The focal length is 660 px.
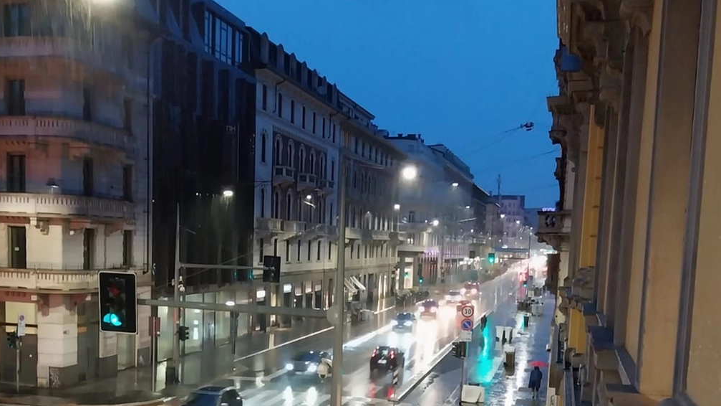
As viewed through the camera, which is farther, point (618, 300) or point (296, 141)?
point (296, 141)

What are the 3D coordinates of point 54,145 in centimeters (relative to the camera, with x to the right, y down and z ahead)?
(-1397, -264, 2907)

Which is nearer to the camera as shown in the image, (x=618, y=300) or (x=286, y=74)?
(x=618, y=300)

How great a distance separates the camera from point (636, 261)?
16.3ft

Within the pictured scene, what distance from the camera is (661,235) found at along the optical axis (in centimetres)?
414

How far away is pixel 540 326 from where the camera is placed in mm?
59438

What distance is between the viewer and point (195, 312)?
1521 inches

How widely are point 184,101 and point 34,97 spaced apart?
9.88 m

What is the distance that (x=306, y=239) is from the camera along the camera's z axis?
54719mm

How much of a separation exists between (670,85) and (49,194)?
29.1 m

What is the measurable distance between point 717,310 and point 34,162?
3154cm

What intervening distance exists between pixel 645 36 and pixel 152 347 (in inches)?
1204

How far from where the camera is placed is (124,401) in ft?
88.5

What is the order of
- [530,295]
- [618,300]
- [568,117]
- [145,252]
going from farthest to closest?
[530,295]
[145,252]
[568,117]
[618,300]

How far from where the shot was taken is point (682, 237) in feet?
13.4

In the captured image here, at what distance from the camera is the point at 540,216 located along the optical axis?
1044 inches

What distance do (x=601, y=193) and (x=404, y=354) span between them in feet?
96.2

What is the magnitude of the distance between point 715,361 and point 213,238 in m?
39.5

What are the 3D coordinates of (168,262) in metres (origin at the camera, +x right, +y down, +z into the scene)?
(-10.89, 3.34, 36.28)

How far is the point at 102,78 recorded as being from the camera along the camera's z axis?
3138cm

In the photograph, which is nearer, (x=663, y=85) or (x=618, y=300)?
(x=663, y=85)

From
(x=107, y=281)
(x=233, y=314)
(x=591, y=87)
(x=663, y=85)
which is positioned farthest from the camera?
(x=233, y=314)

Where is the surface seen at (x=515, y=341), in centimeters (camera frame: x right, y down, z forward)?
(1125, 1014, 4856)
